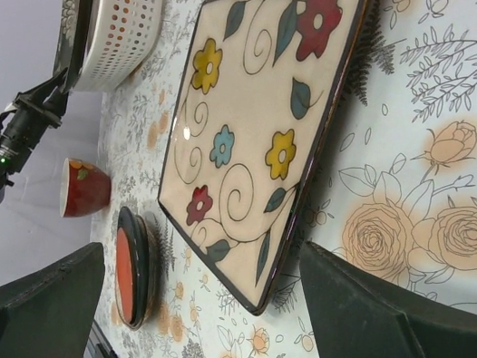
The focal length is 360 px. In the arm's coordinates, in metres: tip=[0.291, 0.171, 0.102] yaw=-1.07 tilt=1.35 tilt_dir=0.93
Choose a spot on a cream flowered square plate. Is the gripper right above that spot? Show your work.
Cream flowered square plate: at (266, 65)
Going straight down, the gripper lands at: (350, 258)
Offset right in the image ≈ -0.046 m
Offset up in the image ≈ 0.138 m
Image right, in the arm's axes = (cos(yaw), sin(yaw)) = (cos(-1.07), sin(-1.07)) = (0.480, -0.877)
Image up, in the arm's axes = (-sin(yaw), cos(yaw)) = (0.877, 0.480)
Move = offset right · image right + offset up · image up = -0.046 · (0.480, -0.877) + 0.138 · (0.877, 0.480) = (0.099, 0.107) m
Target = tip + move = (0.291, 0.171) + (0.099, 0.107) = (0.390, 0.278) m
Distance to move = √(0.099² + 0.107²) = 0.146 m
Lined up (within 0.02 m)? 0.146 ≥ 0.02, so no
